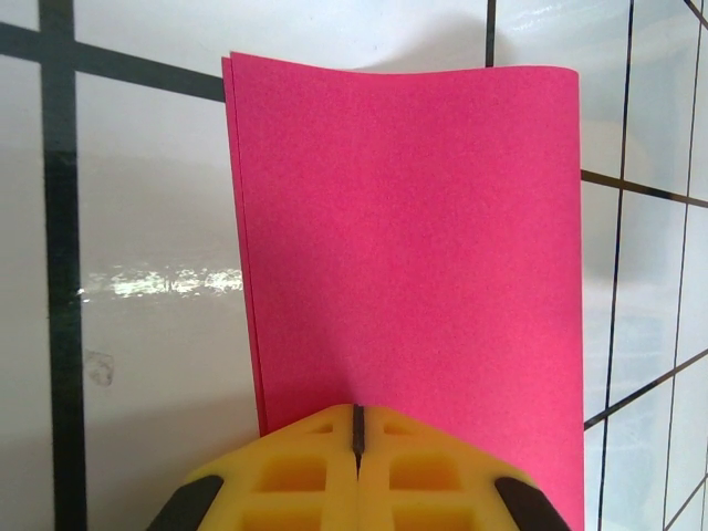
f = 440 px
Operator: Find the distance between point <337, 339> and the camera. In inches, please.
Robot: 3.6
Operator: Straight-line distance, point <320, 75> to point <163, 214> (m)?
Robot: 0.041
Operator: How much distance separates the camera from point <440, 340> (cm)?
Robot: 10.6
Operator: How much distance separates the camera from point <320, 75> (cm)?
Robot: 8.5
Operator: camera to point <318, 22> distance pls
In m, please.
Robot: 0.084
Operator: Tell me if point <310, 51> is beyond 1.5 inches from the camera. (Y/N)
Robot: Y
